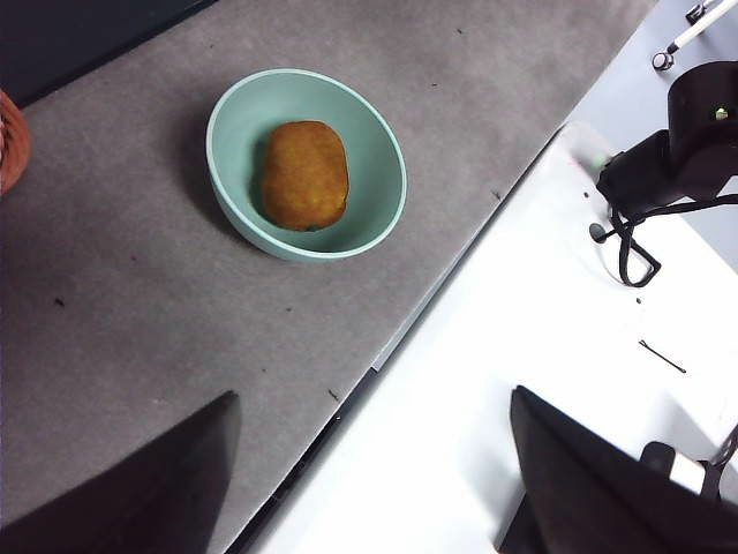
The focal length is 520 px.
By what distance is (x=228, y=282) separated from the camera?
316 mm

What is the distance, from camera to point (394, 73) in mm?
426

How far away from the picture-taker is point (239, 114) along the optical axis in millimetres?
319

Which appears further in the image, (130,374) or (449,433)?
(449,433)

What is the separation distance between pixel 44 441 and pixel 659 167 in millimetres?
454

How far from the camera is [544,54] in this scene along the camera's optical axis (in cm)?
52.0

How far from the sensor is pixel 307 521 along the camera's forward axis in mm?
295

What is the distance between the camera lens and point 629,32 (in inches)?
23.68

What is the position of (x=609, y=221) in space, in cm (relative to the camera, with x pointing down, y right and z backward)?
(-5.2, 21.3, -48.3)

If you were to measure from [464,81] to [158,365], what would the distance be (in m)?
0.340

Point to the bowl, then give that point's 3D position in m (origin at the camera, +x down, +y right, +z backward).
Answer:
(231, 162), at (-0.073, -0.092, -0.330)

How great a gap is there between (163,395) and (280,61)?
24.7cm

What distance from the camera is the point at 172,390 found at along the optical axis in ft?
0.933

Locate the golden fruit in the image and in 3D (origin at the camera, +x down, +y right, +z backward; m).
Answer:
[305,174], at (-0.061, -0.043, -0.310)

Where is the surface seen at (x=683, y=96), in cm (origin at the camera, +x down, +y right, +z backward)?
(-13.3, 22.4, -38.5)

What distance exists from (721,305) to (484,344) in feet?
0.961

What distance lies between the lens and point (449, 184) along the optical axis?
1.365ft

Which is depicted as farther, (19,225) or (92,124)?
(92,124)

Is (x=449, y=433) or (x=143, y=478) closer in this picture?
(x=143, y=478)
